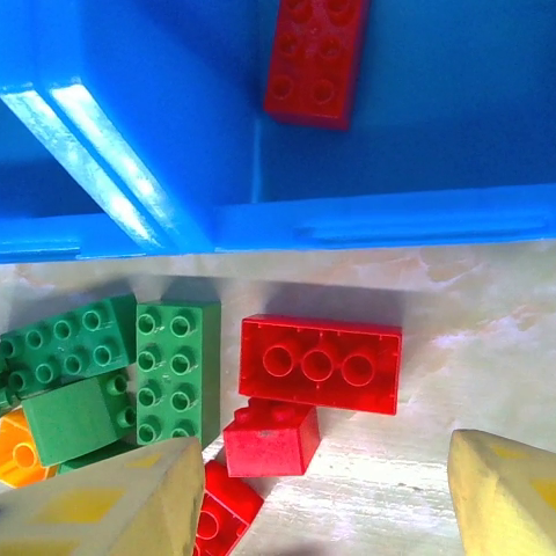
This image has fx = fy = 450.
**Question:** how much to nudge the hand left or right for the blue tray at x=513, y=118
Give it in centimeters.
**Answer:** 7.4 centimeters to the right.

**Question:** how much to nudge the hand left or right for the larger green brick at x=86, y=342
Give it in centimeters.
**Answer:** 10.6 centimeters to the left.

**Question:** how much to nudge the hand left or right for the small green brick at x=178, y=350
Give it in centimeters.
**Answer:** 6.1 centimeters to the left.

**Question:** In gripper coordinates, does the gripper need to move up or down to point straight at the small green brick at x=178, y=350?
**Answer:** Down.

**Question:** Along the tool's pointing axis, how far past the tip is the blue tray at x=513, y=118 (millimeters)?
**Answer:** 115 millimeters.

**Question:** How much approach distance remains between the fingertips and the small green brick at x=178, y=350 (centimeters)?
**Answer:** 9.3 centimeters.

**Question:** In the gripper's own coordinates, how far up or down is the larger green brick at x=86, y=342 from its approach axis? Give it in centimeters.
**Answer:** 3.9 centimeters down.

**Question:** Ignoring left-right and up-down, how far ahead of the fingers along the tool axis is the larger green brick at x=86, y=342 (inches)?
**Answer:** 4.0 inches.

